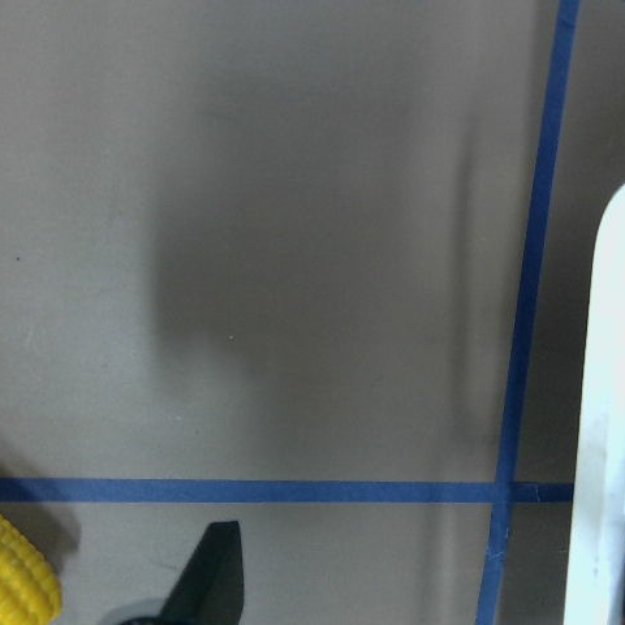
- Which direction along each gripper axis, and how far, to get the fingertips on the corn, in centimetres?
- left 14.0 centimetres; down 3.9 centimetres; forward 4.2 centimetres
